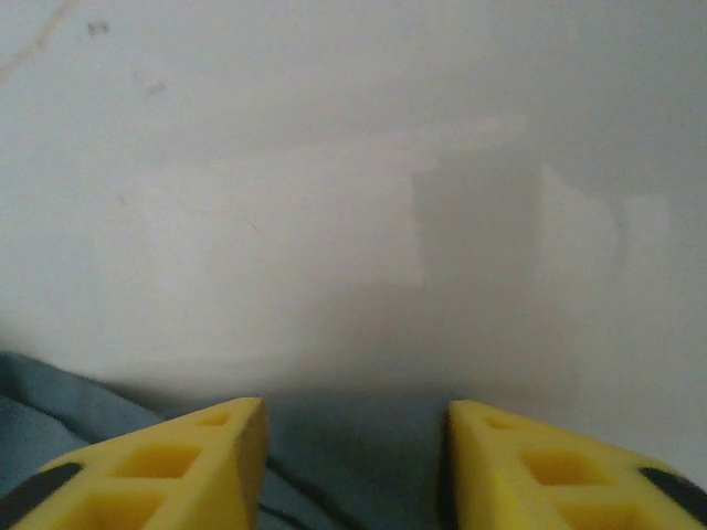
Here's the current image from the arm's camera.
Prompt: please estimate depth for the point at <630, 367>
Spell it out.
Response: Nine centimetres

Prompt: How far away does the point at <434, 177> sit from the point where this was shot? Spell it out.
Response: Ten centimetres

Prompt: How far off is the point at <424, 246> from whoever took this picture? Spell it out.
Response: Ten centimetres

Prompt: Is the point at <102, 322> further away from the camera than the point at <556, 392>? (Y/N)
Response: Y

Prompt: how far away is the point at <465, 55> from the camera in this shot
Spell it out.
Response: Nine centimetres

